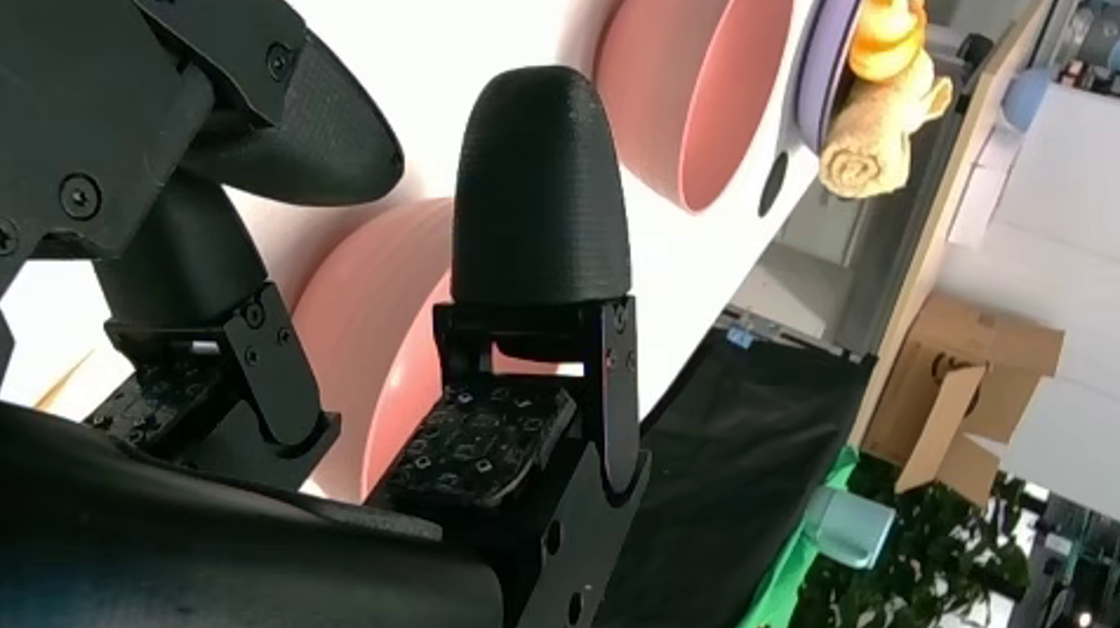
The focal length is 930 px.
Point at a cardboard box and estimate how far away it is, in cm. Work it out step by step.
Position in the image: (970, 370)
Endpoints: (915, 485), (999, 316)
Span in pixels = √((999 - 915)² + (485 - 316)²) = 189 px
Real span ≈ 42.5 cm
Distance from the camera = focal length × real span / span in pixels = 930 × 42.5 / 189 = 209.1 cm
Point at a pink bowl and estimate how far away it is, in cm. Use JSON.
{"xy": [692, 43], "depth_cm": 37.3}
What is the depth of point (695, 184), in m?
0.447
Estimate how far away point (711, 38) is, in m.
0.366
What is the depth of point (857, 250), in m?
1.818
